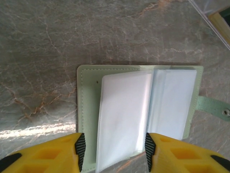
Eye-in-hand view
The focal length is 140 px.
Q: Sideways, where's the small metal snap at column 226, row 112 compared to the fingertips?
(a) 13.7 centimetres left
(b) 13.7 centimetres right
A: (b) 13.7 centimetres right
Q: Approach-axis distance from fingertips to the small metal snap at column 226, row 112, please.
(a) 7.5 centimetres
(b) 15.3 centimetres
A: (a) 7.5 centimetres
